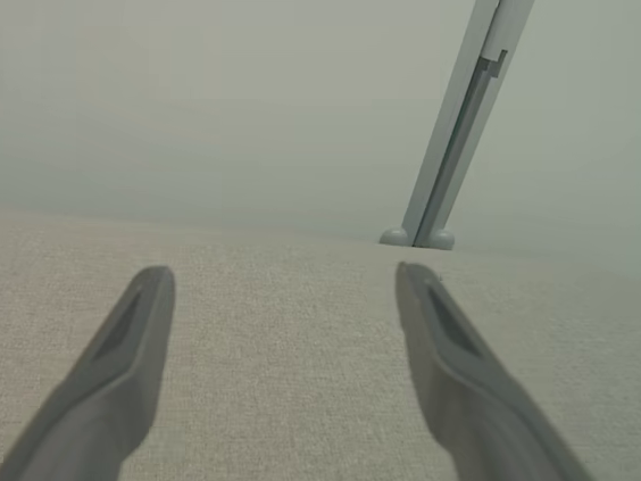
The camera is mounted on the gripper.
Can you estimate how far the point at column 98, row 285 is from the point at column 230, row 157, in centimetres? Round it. 38
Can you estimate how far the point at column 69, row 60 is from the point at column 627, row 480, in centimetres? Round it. 63
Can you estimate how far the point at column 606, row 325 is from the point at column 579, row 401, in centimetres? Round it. 12
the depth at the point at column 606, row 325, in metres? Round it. 0.43
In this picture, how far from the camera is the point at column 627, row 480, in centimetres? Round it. 29
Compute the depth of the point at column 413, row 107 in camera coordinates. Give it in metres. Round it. 0.72
